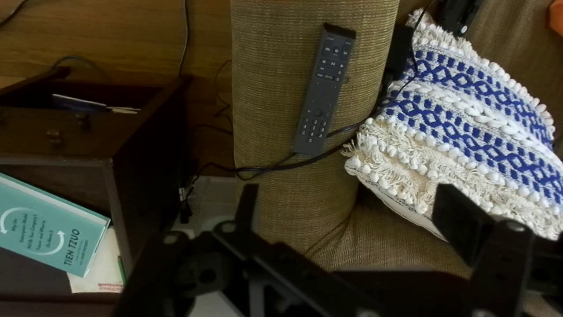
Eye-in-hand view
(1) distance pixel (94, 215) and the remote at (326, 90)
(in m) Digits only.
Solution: 0.501
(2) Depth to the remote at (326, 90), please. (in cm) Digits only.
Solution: 43.7
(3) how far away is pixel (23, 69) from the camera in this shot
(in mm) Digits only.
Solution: 1099
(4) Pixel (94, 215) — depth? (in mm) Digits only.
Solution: 621
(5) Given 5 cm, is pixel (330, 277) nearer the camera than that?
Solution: No
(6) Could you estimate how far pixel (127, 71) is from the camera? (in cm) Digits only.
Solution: 110.8
